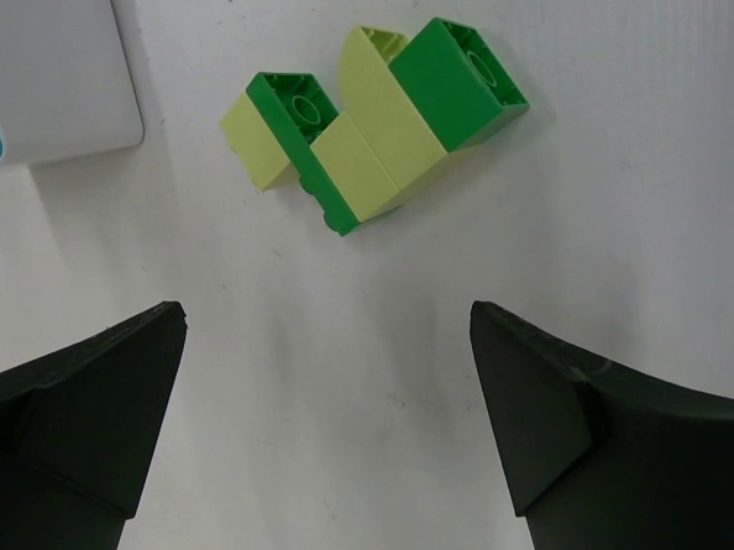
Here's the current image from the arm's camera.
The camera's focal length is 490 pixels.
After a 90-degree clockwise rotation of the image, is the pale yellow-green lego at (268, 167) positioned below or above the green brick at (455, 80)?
above

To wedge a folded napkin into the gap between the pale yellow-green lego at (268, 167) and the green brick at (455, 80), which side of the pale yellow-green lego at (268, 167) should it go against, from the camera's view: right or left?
right

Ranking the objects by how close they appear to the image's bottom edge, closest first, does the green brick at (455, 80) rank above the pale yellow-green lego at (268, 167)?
no

